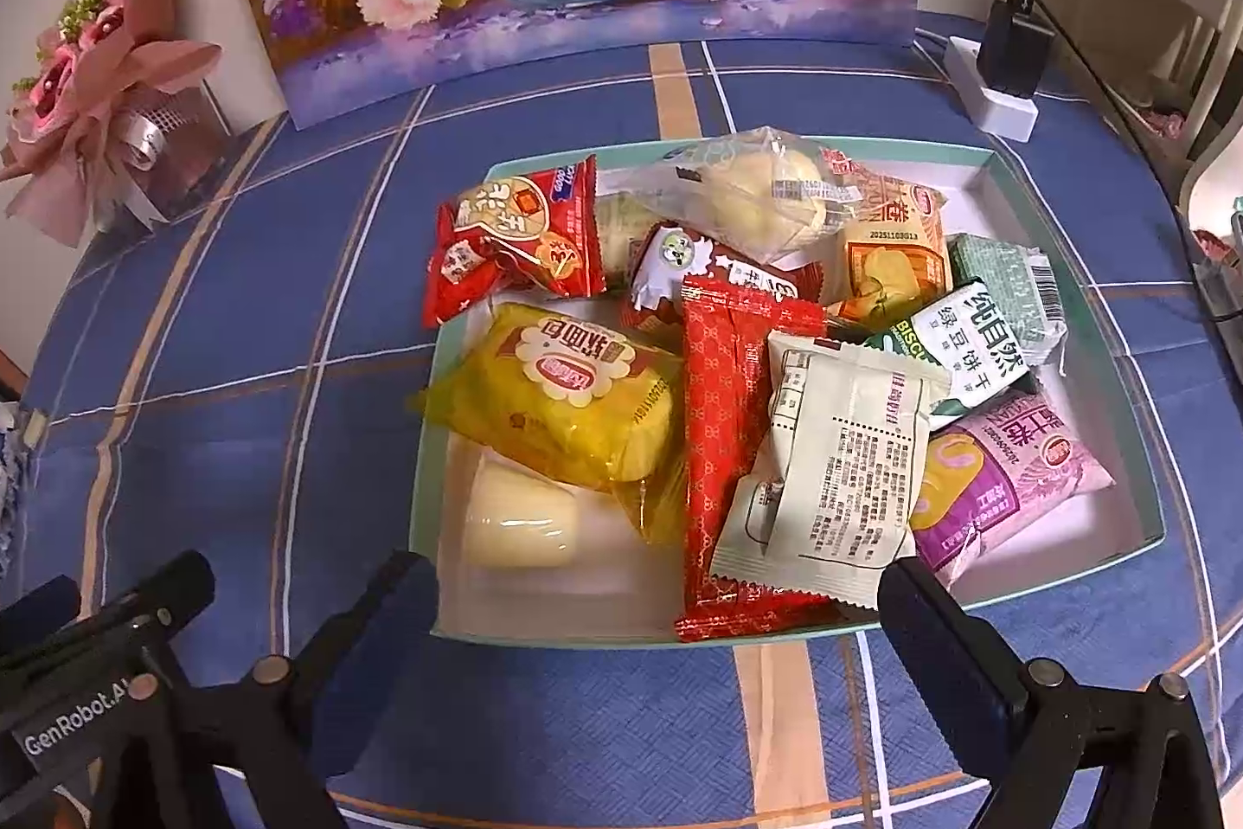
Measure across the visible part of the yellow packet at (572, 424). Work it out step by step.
True span: about 5.5 cm
Edges: (545, 475), (621, 335)
Span in the image = sqrt((621 - 545)^2 + (475 - 335)^2) = 159 px
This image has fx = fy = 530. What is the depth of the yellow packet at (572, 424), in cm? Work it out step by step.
Distance from the camera = focal length * true span / span in the image = 530 * 5.5 / 159 = 18.3 cm
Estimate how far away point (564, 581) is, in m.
0.186
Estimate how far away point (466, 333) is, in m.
0.219
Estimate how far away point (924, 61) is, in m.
0.352
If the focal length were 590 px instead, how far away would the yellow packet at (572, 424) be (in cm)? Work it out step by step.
Distance from the camera = focal length * true span / span in the image = 590 * 5.5 / 159 = 20.4 cm
